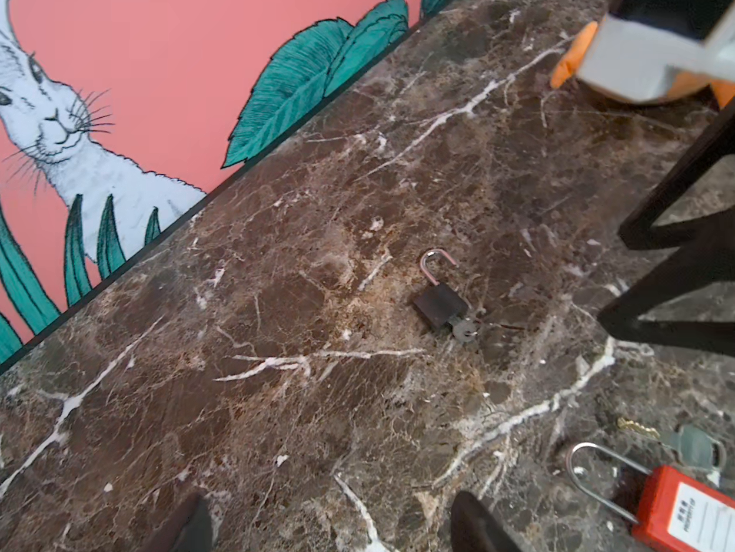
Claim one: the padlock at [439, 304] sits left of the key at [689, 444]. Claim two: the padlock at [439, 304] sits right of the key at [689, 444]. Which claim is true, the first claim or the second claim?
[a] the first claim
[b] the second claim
a
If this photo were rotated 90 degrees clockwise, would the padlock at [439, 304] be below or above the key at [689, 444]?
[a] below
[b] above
b
